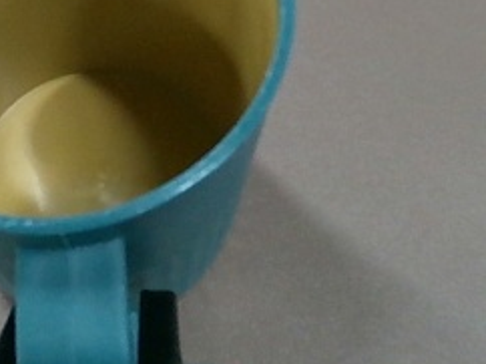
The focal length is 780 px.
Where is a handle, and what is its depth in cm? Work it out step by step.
Location: (77, 336)
Edge pixels: (17, 337), (134, 332)
Size in the image = √((134 − 17)² + (337 − 332)²) = 117 px
Real size ≈ 1.8 cm
Depth = focal length × real size / size in the image = 780 × 1.8 / 117 = 12.0 cm
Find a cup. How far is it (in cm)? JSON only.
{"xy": [59, 23], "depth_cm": 20.0}
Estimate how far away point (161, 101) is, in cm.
22.2
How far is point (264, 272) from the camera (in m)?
0.206
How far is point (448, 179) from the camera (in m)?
0.214
